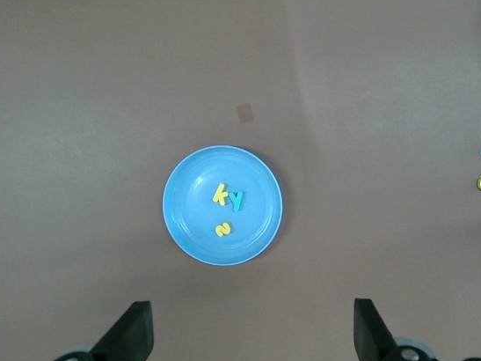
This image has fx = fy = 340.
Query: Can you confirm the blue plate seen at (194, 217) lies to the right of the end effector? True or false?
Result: False
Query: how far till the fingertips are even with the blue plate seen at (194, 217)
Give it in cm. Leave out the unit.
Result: 41.2
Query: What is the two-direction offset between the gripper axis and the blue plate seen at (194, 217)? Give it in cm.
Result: 12.9 left / 4.1 down
